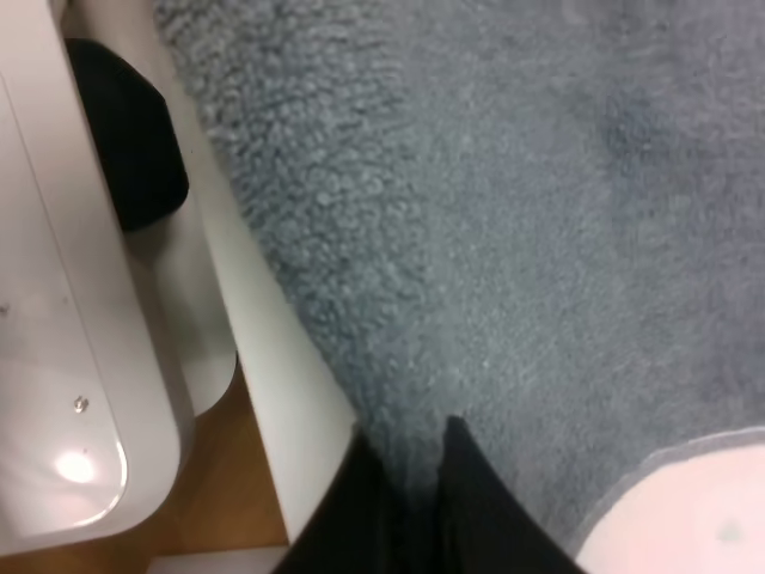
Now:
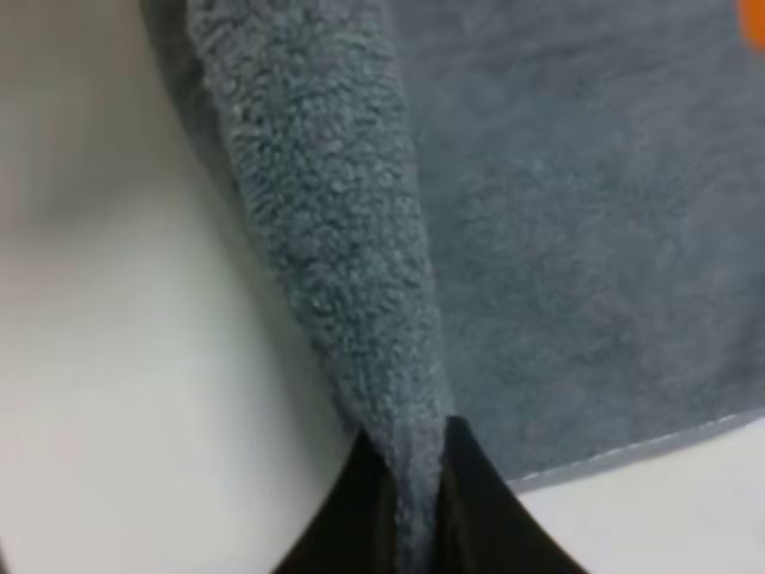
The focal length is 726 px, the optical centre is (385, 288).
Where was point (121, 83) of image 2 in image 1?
out of view
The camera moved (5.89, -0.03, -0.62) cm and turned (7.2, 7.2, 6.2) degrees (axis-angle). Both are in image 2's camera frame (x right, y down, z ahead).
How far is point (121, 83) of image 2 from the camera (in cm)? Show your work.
Match in image 1: out of view, so can't triangulate
Depth by eye ~ 22.6 cm
